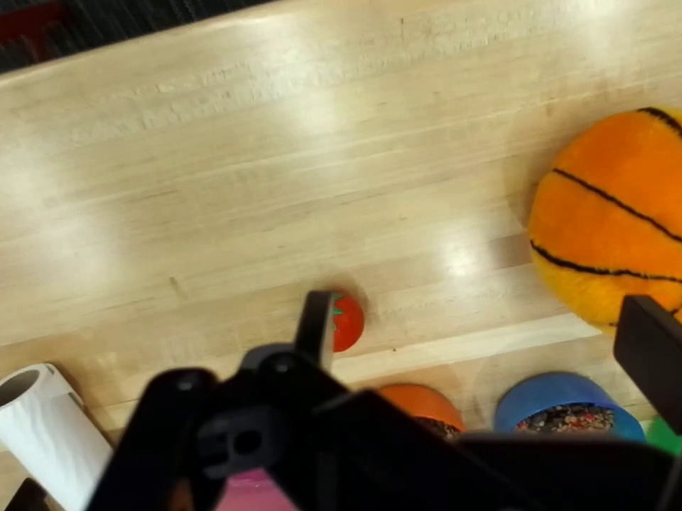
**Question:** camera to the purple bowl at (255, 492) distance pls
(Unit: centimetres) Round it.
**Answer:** 49 centimetres

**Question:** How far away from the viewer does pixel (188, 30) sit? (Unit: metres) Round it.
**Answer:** 0.32 metres

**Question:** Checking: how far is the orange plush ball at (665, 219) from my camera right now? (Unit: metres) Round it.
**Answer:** 0.24 metres

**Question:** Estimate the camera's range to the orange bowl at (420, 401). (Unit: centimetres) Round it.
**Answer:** 42 centimetres

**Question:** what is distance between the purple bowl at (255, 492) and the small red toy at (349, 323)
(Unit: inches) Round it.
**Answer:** 9 inches

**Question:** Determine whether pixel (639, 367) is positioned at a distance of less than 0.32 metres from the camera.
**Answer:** yes

